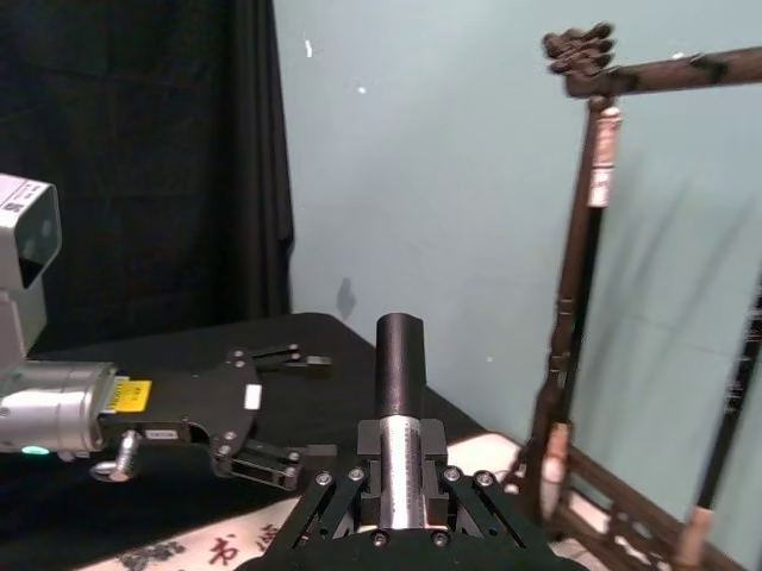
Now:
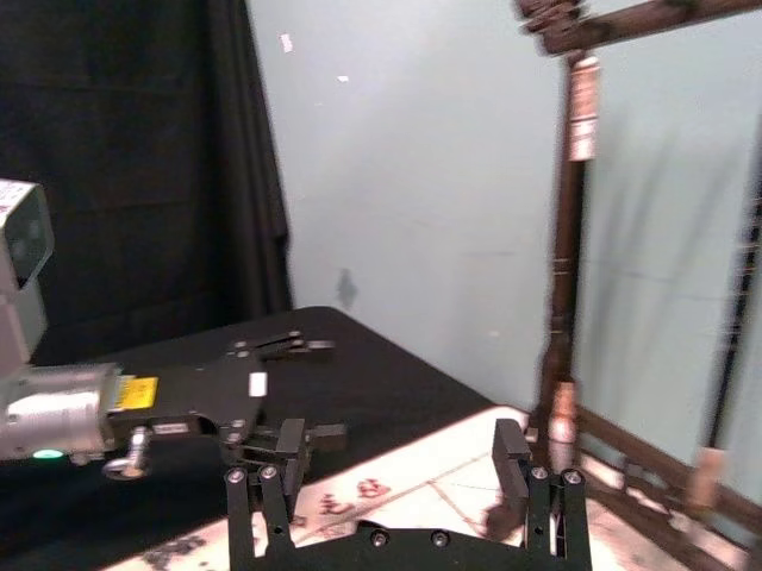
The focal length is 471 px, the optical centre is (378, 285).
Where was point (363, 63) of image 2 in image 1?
[384, 77]
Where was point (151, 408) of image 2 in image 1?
[143, 412]
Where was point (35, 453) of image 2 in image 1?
[23, 448]
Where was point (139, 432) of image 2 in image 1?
[129, 436]
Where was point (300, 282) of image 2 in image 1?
[299, 286]
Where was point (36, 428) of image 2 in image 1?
[27, 424]
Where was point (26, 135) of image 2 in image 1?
[41, 116]
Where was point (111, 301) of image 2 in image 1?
[109, 289]
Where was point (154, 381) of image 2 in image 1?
[148, 384]
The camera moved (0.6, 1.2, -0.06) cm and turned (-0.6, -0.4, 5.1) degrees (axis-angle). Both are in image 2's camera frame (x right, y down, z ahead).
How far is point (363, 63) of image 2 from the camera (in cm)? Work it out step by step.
In image 1: (384, 77)
Lens distortion: small
Without the rotation = (384, 77) rotated by (0.6, 0.4, -5.1) degrees = (368, 71)
Disparity in y = 71 - 63 = 8 px, too small to triangulate
Depth by eye ≈ 63.6 cm
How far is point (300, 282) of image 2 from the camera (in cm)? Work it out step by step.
In image 1: (299, 286)
Lens distortion: small
Without the rotation = (299, 286) rotated by (0.6, 0.4, -5.1) degrees = (303, 288)
Disparity in y = 288 - 282 = 6 px, too small to triangulate
Depth by eye ≈ 100.5 cm
